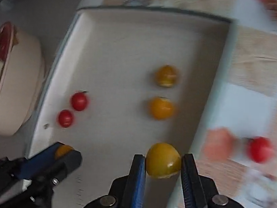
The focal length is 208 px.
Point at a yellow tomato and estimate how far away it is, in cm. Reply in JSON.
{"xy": [163, 160], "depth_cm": 11.6}
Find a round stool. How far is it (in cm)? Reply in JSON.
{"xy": [9, 81], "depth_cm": 92.7}
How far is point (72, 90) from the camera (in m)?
0.262
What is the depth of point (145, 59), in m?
0.222
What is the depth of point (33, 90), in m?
1.114
